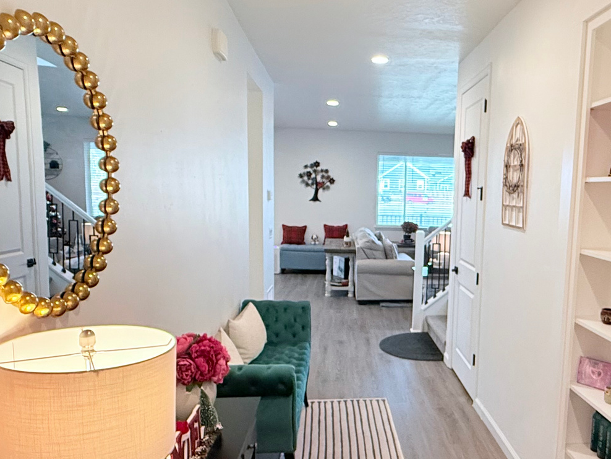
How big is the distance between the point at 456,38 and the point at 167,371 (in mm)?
3239

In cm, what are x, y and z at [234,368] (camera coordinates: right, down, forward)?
(-31, 66, 256)

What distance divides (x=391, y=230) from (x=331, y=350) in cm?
519

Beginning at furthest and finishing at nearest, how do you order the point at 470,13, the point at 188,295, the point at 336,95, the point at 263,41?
the point at 336,95 > the point at 263,41 > the point at 470,13 > the point at 188,295

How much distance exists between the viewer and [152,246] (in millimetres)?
1967

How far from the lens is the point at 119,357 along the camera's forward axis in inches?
49.4

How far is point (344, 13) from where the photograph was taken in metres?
3.21

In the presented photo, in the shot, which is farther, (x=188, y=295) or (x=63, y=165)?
(x=188, y=295)

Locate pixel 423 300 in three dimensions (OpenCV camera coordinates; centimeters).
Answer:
(133, 79, 566)

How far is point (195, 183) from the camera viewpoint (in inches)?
99.4

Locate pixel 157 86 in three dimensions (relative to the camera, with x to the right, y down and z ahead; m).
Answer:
(-0.50, -0.50, 2.03)

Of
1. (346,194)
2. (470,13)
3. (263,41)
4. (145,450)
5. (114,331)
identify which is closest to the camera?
(145,450)

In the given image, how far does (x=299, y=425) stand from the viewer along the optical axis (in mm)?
3106

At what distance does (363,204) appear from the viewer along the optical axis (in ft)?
32.4

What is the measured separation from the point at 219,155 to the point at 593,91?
189 cm

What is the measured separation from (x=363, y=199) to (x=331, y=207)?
0.61m

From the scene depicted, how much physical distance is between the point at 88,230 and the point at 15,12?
517mm

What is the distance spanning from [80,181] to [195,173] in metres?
1.08

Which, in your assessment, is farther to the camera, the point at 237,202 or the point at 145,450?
the point at 237,202

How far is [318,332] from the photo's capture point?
5555 mm

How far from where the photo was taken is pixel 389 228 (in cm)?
989

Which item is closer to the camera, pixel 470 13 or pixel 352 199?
pixel 470 13

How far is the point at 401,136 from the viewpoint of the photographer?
9.78 m
